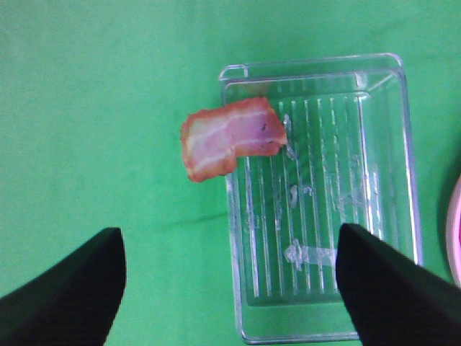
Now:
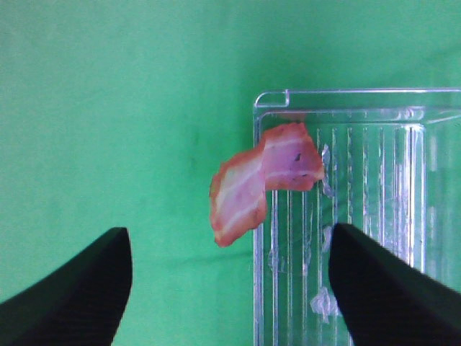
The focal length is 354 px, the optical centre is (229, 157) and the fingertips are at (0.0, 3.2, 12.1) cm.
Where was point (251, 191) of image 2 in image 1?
[218, 143]
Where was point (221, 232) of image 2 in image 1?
[193, 170]
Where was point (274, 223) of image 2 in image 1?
[248, 187]
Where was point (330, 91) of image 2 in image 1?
[283, 63]
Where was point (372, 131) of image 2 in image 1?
[325, 101]
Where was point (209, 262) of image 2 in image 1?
[194, 223]
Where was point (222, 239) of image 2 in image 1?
[194, 175]
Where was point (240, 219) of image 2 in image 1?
[210, 164]
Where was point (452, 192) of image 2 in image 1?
[398, 149]
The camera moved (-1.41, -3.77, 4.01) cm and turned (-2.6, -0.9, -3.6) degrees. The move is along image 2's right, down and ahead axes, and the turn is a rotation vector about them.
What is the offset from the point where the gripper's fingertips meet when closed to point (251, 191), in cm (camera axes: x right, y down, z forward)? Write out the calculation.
Same point in image 1: (218, 143)
Lens distortion: small
With the camera's turn undone = (218, 143) rotated by (2.6, 0.9, 3.6) degrees = (225, 126)
Parallax in y = 126 - 191 = -65 px
Pixels from centre = 126 - 157 = -31 px
Depth = (focal length × move down - pixels from centre × move ahead) / parallax = (354 × (-3.77) - (-31) × 4.01) / (-65) = (-1334.58 - (-124.31)) / (-65) = -1210.27 / (-65) = 18.6 cm
Right of the camera = (x - centre x) × depth / focal length = (251 - 229) × 18.6 / 354 = 1.2 cm
Down from the camera = (y - centre y) × depth / focal length = (191 - 157) × 18.6 / 354 = 1.8 cm
Offset = (right, down, depth) - fingertips = (1.2, 1.8, 18.6) - (0.0, 3.2, 12.1) = (1.2, -1.4, 6.5) cm
Would closing now pinch that exact spot? no
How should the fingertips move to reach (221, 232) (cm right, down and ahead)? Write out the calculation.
Same point in image 1: (193, 170)
Lens distortion: small
With the camera's turn undone = (193, 170) rotated by (2.6, 0.9, 3.6) degrees = (198, 152)
Parallax in y = 152 - 232 = -80 px
Pixels from centre = 152 - 157 = -5 px
Depth = (focal length × move down - pixels from centre × move ahead) / parallax = (354 × (-3.77) - (-5) × 4.01) / (-80) = (-1334.58 - (-20.05)) / (-80) = -1314.53 / (-80) = 16.4 cm
Right of the camera = (x - centre x) × depth / focal length = (221 - 229) × 16.4 / 354 = -0.4 cm
Down from the camera = (y - centre y) × depth / focal length = (232 - 157) × 16.4 / 354 = 3.5 cm
Offset = (right, down, depth) - fingertips = (-0.4, 3.5, 16.4) - (0.0, 3.2, 12.1) = (-0.4, 0.3, 4.3) cm
Would closing now pinch that exact spot? no
